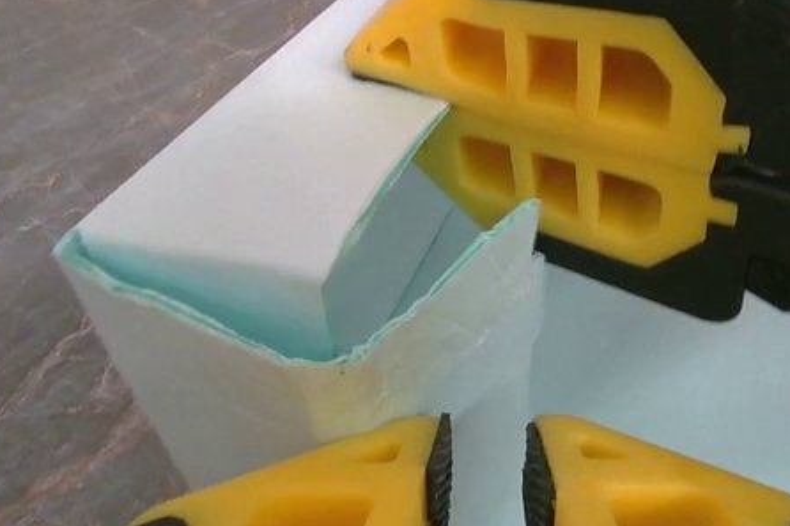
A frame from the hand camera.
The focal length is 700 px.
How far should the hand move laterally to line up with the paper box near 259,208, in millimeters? Roughly 29 millimeters left for the paper box near 259,208.
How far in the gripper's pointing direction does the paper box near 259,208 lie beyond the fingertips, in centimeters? Something like 0.9 centimeters.
